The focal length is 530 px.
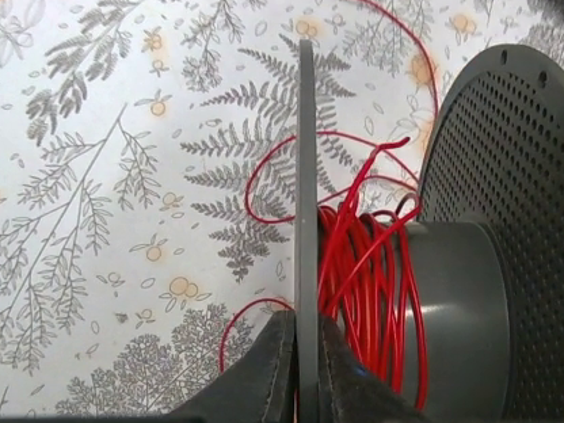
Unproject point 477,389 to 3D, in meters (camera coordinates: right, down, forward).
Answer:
(0.061, 0.055, 0.157)

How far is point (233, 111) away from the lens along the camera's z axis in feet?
1.110

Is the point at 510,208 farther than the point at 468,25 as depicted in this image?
No

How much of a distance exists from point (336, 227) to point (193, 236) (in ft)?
0.546

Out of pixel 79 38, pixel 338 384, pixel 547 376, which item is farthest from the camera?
pixel 79 38

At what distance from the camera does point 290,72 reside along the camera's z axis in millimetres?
347

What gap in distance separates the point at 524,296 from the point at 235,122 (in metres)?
0.226

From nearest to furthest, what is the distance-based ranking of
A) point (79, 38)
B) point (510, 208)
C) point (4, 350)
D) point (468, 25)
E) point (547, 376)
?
1. point (547, 376)
2. point (510, 208)
3. point (4, 350)
4. point (79, 38)
5. point (468, 25)

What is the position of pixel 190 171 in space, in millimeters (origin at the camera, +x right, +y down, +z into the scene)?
(-55, -24, 329)

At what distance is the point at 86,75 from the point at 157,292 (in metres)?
0.137

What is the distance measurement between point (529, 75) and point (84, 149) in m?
0.255

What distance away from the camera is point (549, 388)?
0.440ft

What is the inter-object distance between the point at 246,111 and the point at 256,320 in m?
0.129

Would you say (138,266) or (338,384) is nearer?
(338,384)

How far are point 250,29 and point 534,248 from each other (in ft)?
0.841

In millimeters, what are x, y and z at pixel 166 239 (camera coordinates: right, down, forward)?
(-68, 17, 320)

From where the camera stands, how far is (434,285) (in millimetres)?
166

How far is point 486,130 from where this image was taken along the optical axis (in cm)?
17.9

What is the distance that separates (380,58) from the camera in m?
0.356

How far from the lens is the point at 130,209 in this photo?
0.320 meters

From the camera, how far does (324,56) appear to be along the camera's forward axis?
35.2 cm

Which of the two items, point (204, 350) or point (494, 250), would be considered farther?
point (204, 350)

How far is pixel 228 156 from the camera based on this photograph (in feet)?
1.092
